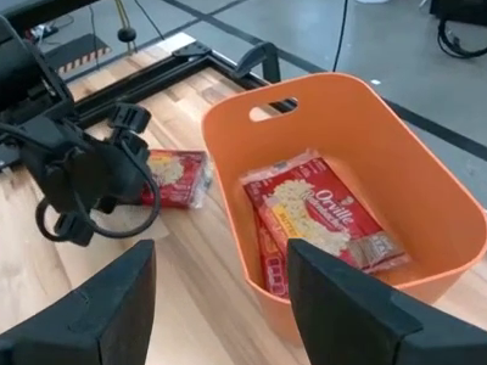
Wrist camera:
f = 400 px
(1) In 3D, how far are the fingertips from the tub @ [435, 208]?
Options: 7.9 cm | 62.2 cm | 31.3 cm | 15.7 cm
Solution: 31.3 cm
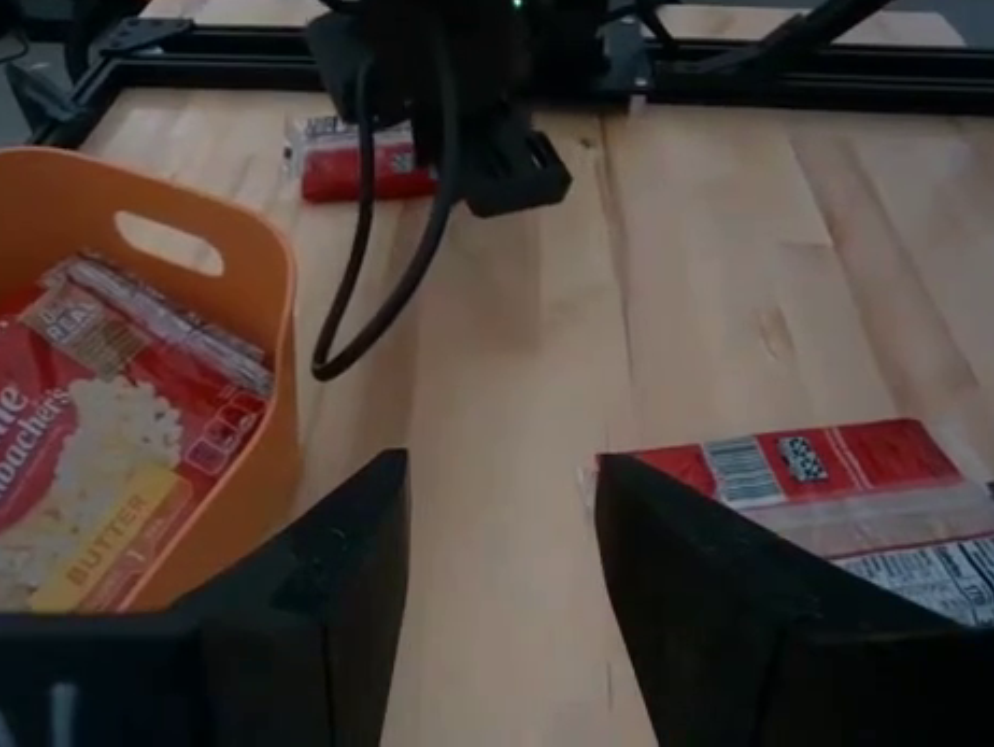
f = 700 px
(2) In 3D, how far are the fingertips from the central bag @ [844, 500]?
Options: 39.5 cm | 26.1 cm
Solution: 26.1 cm
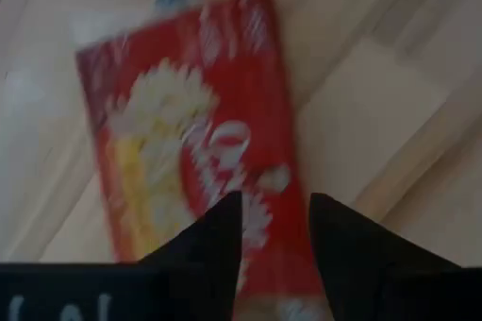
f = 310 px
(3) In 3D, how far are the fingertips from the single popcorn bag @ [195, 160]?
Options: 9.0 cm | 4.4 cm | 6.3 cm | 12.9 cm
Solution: 4.4 cm
